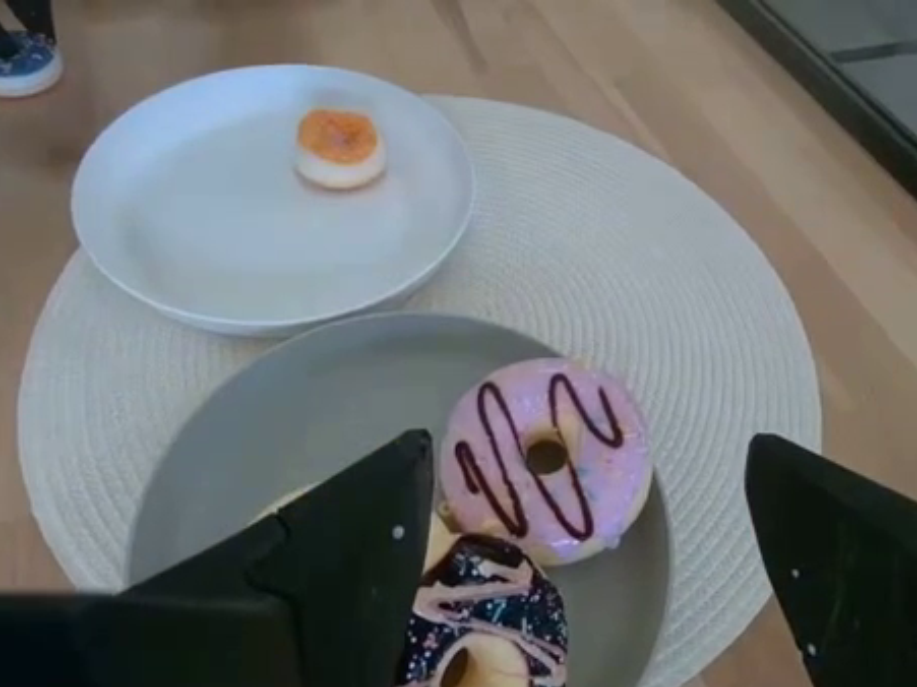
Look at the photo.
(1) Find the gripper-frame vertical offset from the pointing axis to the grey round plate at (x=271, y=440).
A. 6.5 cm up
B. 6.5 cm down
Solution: B
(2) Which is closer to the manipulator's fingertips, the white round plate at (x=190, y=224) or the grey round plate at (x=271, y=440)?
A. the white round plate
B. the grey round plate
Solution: B
